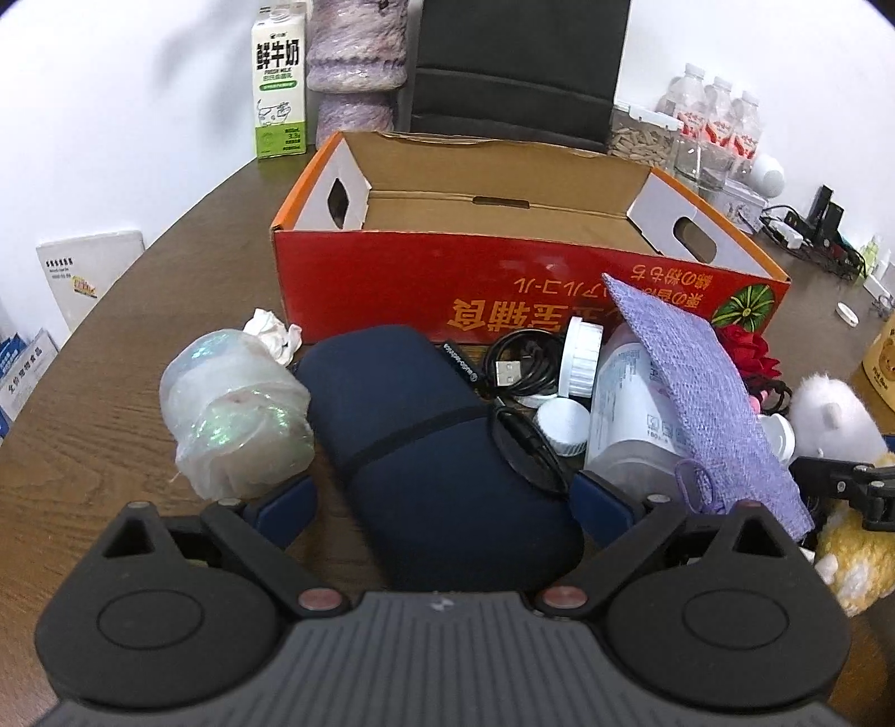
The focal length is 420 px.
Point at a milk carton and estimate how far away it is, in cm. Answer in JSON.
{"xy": [278, 84], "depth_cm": 42.8}
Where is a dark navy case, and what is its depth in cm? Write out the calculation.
Location: (425, 442)
Edge pixels: (350, 505), (490, 435)
Span in pixels = sqrt((490 - 350)**2 + (505 - 435)**2) = 157 px
Actual span ~ 5.8 cm
Distance from the camera = focal length * actual span / span in pixels = 420 * 5.8 / 157 = 15.5 cm
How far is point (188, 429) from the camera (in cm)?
12.0
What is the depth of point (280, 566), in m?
0.067
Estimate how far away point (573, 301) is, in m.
0.216
